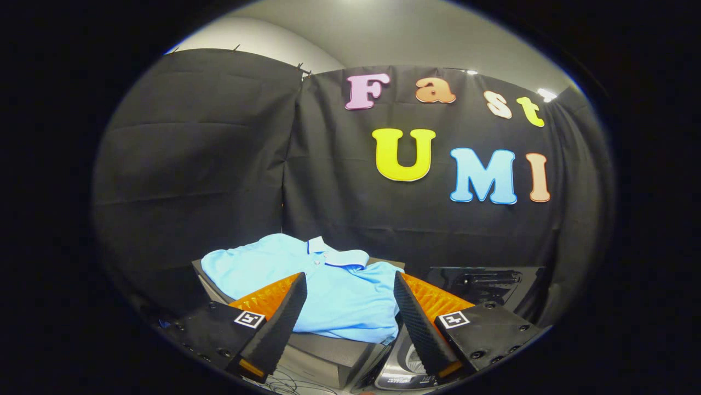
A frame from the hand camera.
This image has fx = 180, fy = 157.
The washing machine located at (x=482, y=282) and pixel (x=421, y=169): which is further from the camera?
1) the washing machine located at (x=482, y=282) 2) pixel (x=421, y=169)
2)
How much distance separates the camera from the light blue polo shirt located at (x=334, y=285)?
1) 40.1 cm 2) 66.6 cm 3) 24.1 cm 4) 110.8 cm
3)
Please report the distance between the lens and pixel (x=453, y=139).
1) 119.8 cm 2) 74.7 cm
2)
